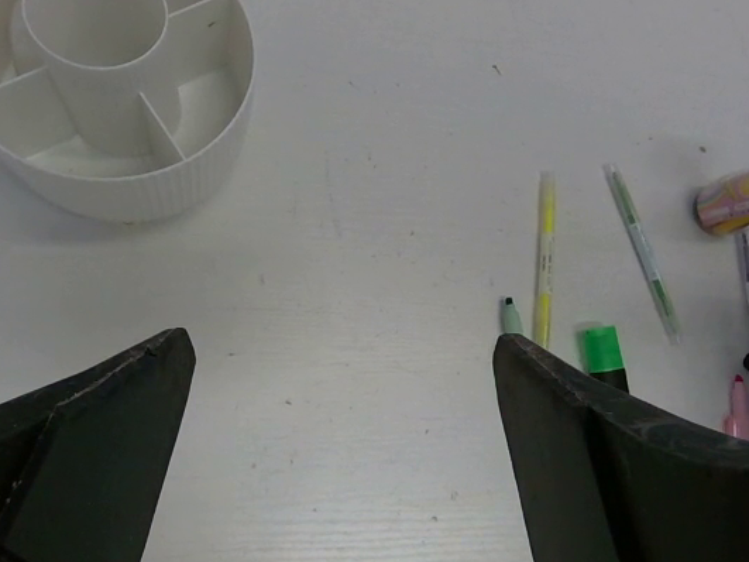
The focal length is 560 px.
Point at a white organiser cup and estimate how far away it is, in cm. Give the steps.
Pixel: (93, 9)
Endpoints: (53, 79), (166, 24)
Span in pixels = sqrt((166 - 53)^2 + (79 - 24)^2) = 126 px
Real span ≈ 5.9 cm
Distance = focal length * real span / span in pixels = 560 * 5.9 / 126 = 26.2 cm
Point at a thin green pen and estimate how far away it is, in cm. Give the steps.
Pixel: (619, 191)
Endpoints: (610, 164), (678, 341)
Span in pixels = sqrt((678 - 610)^2 + (341 - 164)^2) = 190 px
Real span ≈ 15.3 cm
Distance = focal length * real span / span in pixels = 560 * 15.3 / 190 = 45.1 cm
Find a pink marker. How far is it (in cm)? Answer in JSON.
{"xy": [742, 425], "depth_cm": 42.6}
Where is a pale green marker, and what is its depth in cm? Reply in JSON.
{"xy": [509, 318], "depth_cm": 39.8}
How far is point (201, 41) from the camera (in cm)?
30.8
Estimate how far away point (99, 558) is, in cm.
10.1
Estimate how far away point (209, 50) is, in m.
0.32
